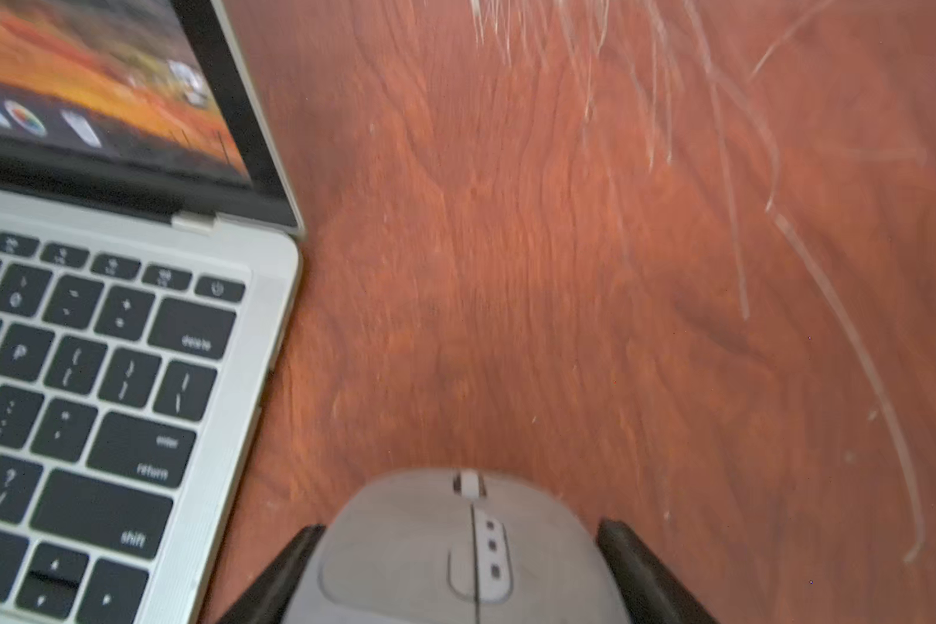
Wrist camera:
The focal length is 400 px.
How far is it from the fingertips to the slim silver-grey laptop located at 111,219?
15.7 cm from the fingertips.

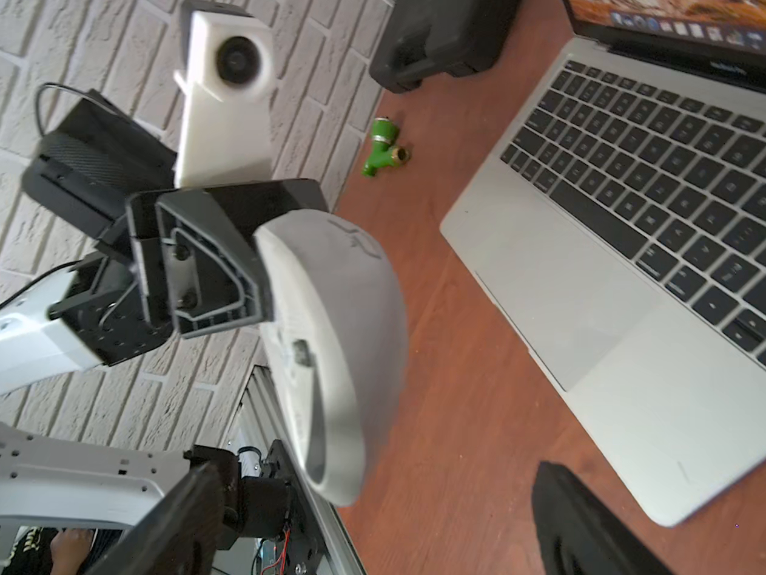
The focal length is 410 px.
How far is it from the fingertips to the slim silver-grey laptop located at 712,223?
24.8 cm from the fingertips.

